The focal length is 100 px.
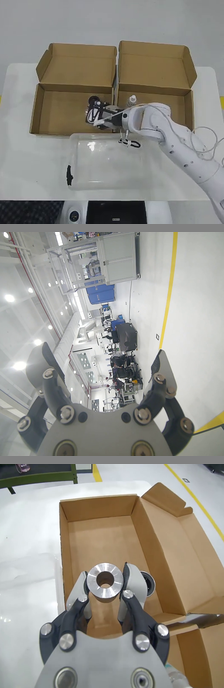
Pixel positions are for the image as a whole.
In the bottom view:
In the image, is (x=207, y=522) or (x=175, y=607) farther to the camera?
(x=207, y=522)

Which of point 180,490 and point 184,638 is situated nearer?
point 184,638

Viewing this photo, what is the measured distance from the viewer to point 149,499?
276 millimetres

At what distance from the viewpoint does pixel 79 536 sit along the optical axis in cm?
28.7

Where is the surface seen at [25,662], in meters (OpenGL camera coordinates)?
(-0.183, -0.183, -0.195)

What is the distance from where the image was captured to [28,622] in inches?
8.54

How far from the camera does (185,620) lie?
188mm

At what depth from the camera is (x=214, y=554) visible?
0.317 metres

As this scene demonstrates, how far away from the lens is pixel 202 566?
31.8cm

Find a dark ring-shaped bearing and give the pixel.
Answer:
(149,584)

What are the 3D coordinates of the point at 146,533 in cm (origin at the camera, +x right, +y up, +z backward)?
(8.9, 11.1, -26.4)

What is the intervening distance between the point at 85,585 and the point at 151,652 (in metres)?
0.078

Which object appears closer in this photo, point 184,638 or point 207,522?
point 184,638

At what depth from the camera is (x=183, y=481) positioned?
157.9 cm

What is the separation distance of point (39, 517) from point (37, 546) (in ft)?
0.361

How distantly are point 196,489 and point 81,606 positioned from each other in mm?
2603

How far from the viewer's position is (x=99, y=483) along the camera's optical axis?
14.26 inches

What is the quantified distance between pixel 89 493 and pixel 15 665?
1.743 feet

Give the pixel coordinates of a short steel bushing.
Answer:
[104,589]
